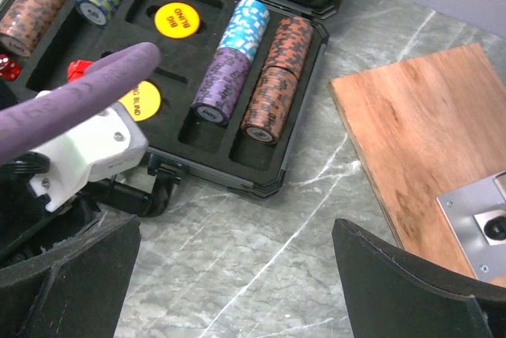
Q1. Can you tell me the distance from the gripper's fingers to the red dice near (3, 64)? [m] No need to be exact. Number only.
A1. 0.33

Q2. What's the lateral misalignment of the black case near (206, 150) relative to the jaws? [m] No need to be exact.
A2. 0.04 to the left

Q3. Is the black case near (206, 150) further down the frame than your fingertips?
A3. no

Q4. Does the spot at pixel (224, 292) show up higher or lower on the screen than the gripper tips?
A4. lower

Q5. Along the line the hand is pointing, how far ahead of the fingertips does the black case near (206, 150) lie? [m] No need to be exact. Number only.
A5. 0.16

